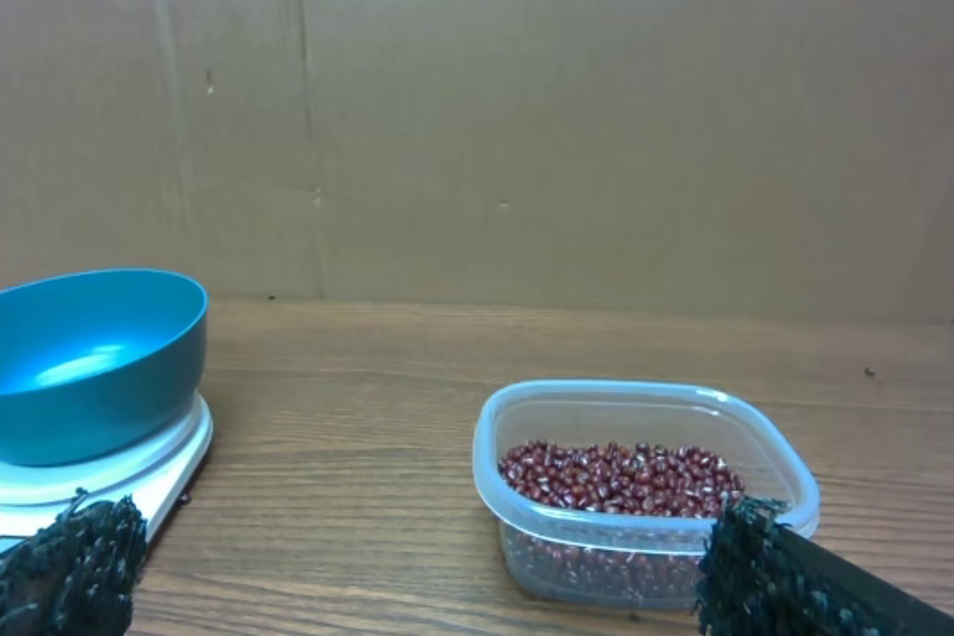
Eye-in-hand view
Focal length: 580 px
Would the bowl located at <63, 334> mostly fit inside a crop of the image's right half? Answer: no
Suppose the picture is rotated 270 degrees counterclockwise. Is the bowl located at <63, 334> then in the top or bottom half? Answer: top
